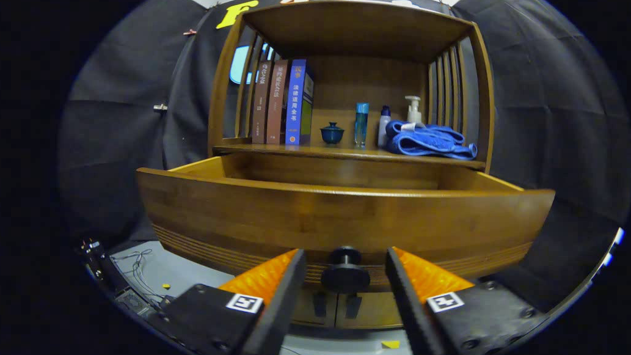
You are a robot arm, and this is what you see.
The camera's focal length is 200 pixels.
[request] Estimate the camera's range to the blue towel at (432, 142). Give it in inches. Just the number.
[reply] 12.7
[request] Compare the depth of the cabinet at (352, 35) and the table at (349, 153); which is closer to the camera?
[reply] table
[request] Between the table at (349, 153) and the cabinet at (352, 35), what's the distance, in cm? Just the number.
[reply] 41.4
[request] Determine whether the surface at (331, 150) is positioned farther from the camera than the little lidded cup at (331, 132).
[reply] Nope
